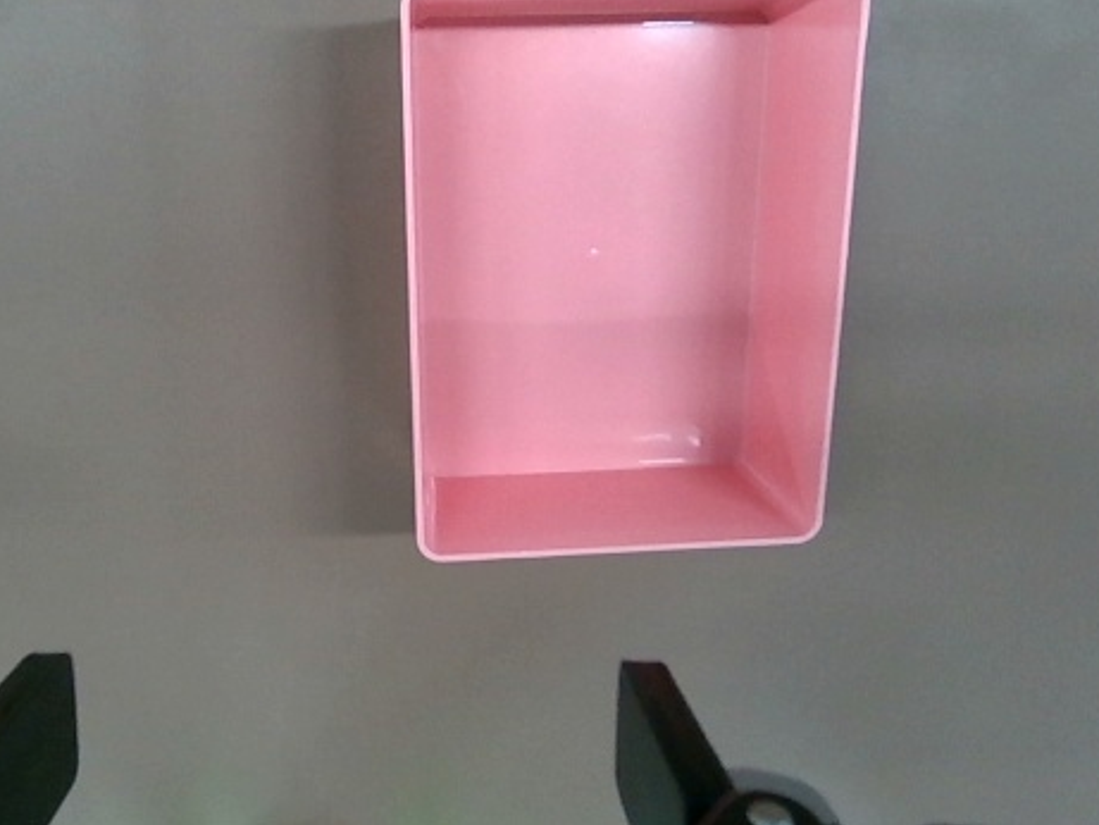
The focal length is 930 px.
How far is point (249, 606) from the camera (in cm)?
65.2
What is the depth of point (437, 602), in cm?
65.8
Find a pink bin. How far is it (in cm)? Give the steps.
Location: (630, 141)
Opposite edges: (412, 269), (846, 261)
Apparent span = sqrt((846 - 412)**2 + (269 - 261)**2) = 434 px
True span ~ 25.6 cm
Distance = focal length * true span / apparent span = 930 * 25.6 / 434 = 54.9 cm
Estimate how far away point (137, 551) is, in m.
0.636
